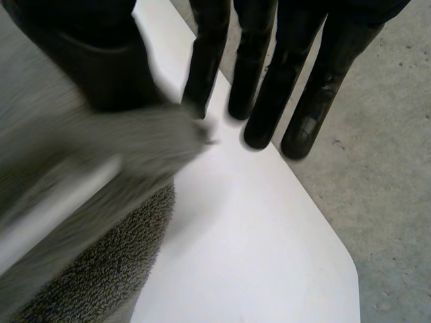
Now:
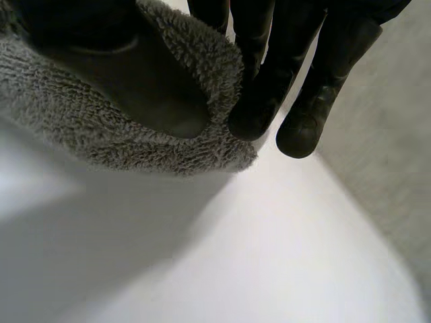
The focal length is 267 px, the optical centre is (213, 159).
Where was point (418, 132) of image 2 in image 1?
[366, 109]
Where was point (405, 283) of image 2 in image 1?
[342, 272]
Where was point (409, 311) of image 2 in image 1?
[339, 302]
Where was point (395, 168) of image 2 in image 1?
[342, 149]
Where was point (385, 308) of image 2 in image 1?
[308, 300]
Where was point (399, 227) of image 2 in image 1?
[344, 212]
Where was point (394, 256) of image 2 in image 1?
[336, 243]
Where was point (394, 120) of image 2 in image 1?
[342, 96]
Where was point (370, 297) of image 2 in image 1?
[290, 287]
